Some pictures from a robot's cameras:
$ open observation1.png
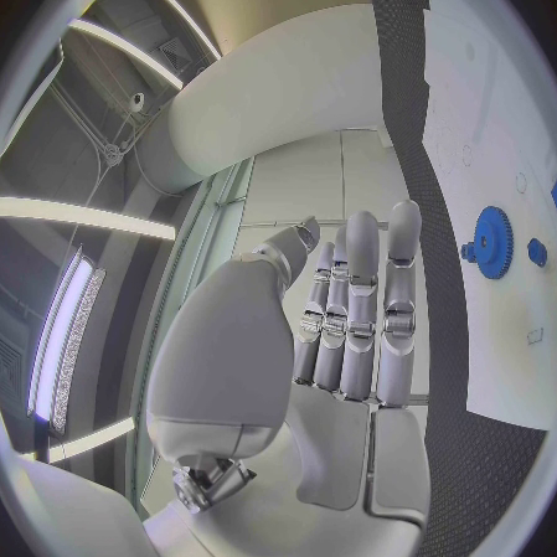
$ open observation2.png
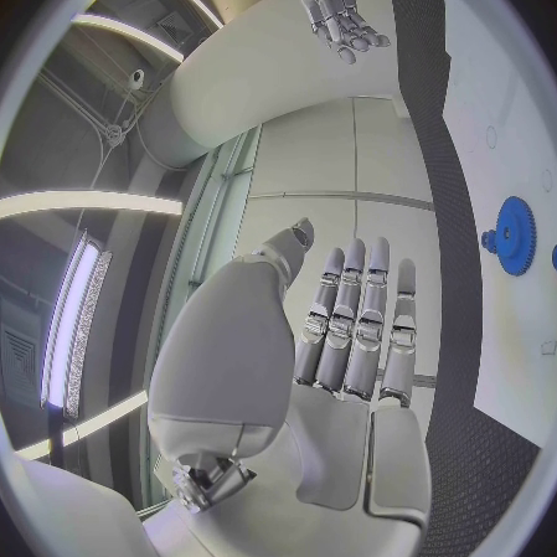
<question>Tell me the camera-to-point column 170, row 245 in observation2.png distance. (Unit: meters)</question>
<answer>1.38 metres</answer>
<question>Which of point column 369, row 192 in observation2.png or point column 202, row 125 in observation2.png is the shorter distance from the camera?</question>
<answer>point column 369, row 192 in observation2.png</answer>
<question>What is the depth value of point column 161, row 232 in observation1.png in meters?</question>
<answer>1.19 metres</answer>
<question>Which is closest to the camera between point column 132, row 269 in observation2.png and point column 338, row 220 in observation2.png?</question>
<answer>point column 338, row 220 in observation2.png</answer>
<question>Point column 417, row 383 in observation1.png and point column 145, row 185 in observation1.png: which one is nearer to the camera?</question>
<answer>point column 417, row 383 in observation1.png</answer>
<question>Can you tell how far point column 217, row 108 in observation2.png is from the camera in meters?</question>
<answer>0.93 metres</answer>
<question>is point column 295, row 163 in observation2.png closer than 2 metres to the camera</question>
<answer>yes</answer>
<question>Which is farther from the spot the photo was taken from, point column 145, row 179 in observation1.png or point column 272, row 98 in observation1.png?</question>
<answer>point column 145, row 179 in observation1.png</answer>
